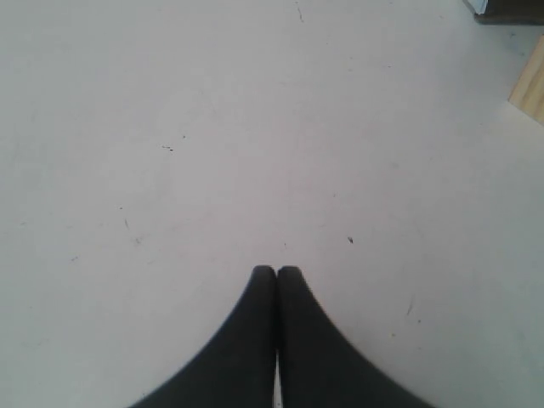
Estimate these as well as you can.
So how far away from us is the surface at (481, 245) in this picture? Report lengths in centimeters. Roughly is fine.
Approximately 28 cm.
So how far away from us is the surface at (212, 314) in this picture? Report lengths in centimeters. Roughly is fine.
24 cm, roughly.
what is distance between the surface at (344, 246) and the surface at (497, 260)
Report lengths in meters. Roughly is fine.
roughly 0.10 m
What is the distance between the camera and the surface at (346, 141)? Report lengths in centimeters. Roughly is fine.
It's roughly 35 cm from the lens.
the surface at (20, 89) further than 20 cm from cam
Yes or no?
Yes
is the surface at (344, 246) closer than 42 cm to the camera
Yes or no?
Yes
